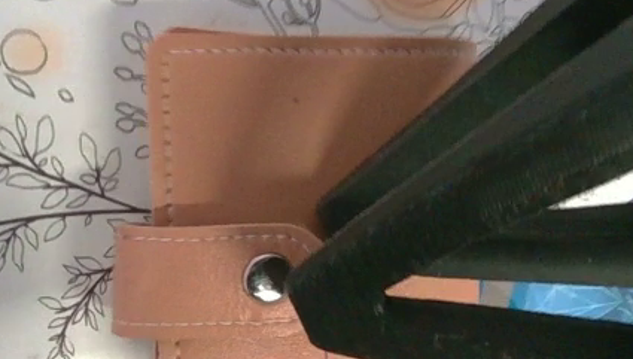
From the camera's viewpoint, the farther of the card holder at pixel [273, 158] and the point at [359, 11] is the point at [359, 11].
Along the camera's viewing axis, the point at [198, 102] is 123 millimetres out.
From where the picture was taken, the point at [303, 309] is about 107 millimetres away.
